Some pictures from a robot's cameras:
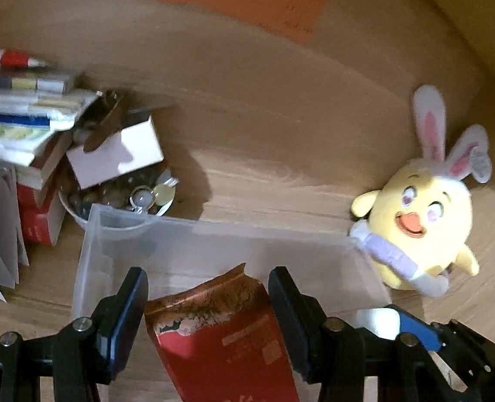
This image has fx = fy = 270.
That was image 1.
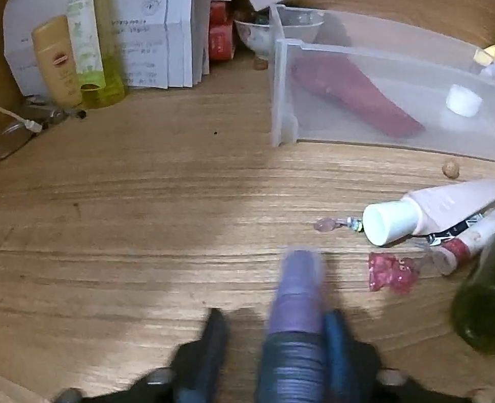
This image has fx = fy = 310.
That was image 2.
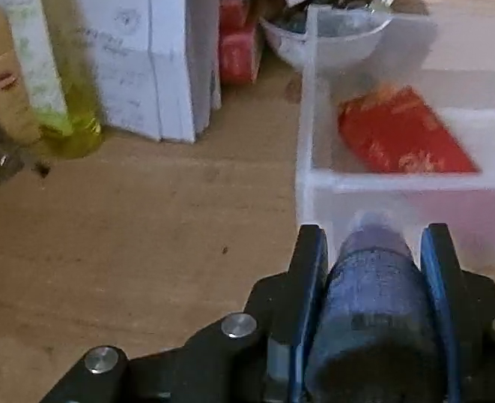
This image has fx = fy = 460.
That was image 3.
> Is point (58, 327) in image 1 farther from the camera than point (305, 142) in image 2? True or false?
false
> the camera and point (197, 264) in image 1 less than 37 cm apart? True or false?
true
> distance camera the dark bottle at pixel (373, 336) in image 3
7.0 cm
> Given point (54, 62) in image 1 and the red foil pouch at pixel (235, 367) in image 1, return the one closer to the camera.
the red foil pouch at pixel (235, 367) in image 1
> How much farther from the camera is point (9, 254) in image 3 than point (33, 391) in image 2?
16.5 cm
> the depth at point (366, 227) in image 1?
35.5 cm
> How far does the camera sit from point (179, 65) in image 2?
28.1 cm
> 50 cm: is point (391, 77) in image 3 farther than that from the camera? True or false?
false
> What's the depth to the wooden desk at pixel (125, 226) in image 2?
17.1 cm
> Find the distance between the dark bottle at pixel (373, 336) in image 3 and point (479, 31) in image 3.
28.3 cm
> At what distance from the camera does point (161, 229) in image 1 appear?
18.9 cm
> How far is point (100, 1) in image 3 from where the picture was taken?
25.8 cm
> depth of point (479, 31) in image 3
27.3 cm
